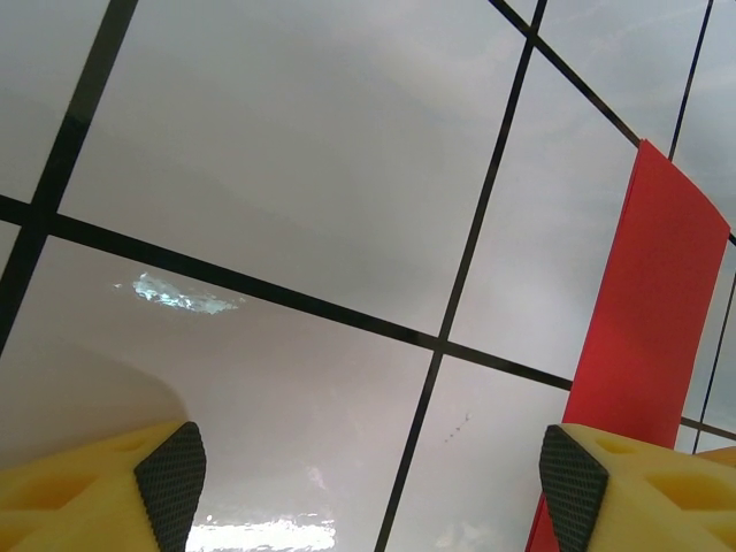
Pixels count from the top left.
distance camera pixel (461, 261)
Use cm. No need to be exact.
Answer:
13 cm
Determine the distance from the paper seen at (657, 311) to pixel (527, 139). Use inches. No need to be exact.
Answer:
4 in
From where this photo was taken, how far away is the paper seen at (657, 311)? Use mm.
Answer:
202 mm
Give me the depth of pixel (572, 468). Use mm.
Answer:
81 mm
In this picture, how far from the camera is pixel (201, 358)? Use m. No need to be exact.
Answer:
0.10 m
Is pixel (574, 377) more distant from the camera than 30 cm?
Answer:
No
